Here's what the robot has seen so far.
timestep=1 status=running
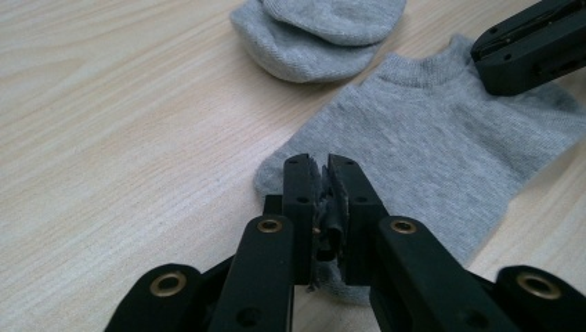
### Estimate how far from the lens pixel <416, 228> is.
66 millimeters

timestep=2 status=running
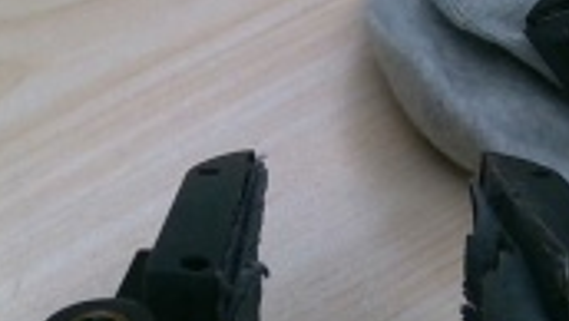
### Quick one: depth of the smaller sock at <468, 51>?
163 millimeters

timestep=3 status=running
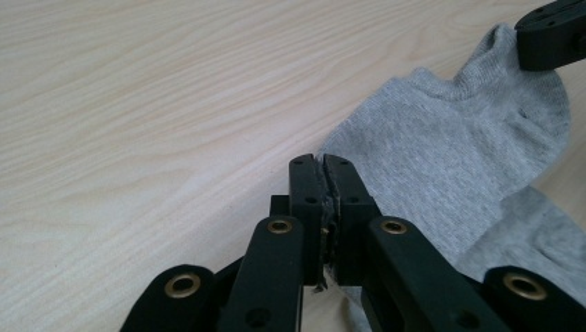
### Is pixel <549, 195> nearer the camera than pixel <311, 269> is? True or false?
False

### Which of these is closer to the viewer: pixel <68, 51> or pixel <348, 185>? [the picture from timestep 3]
Pixel <348, 185>

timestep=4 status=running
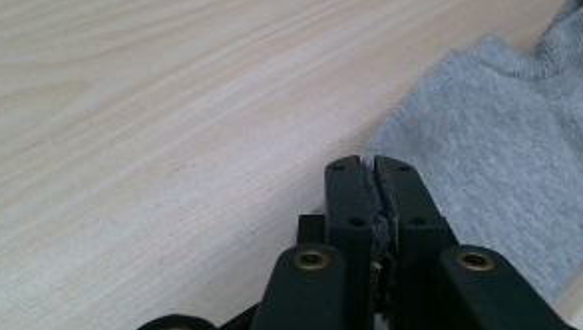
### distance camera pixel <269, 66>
205 millimeters

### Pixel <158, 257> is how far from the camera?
153 millimeters

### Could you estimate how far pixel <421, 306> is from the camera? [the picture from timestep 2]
140 millimeters

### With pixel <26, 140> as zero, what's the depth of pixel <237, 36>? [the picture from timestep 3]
71 millimeters

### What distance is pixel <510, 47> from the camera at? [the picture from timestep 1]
131 millimeters

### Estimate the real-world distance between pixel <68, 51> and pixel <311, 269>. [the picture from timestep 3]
248 millimeters

